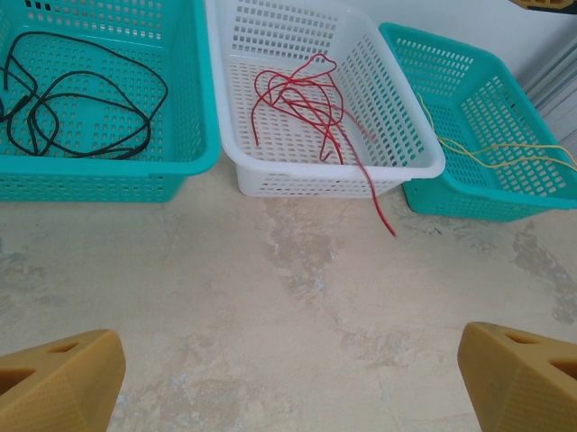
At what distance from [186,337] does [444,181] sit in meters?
0.33

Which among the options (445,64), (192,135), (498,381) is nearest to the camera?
(498,381)

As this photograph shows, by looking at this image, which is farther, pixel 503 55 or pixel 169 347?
pixel 503 55

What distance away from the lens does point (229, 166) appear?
1.483 feet

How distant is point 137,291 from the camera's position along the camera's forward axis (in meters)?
0.34

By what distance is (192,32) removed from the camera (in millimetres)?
427

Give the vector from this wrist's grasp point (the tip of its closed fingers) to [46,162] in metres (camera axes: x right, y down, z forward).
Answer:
(-0.182, -0.073, 0.171)

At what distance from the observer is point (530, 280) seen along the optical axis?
51.0cm

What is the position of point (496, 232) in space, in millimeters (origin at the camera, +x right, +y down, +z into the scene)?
(330, 30, 544)

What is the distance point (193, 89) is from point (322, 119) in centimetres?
22.0

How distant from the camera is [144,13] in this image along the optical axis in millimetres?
491

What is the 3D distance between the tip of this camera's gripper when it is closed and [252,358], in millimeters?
266

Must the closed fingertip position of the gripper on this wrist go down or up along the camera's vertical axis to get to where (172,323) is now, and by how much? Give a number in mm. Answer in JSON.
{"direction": "down", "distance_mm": 70}

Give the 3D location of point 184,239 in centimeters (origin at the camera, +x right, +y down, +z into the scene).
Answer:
(-10.9, 2.8, 38.0)

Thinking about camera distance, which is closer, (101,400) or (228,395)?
(101,400)

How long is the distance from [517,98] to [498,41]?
24.9 centimetres

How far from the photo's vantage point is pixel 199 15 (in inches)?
16.85

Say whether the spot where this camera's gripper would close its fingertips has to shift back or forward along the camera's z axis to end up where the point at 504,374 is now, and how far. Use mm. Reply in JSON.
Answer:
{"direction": "back", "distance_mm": 17}

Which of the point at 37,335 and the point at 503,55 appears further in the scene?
the point at 503,55

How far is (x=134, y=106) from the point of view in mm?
446

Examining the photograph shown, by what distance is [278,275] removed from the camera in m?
0.39

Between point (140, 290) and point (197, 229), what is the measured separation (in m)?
0.09

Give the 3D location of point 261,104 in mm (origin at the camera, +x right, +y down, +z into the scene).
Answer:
(-36, -162, 523)

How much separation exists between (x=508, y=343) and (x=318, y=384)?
300 mm

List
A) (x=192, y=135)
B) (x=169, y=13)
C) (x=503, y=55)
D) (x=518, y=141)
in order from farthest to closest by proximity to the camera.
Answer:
(x=503, y=55)
(x=518, y=141)
(x=169, y=13)
(x=192, y=135)

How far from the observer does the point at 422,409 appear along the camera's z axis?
360 millimetres

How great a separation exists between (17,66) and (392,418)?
0.59 meters
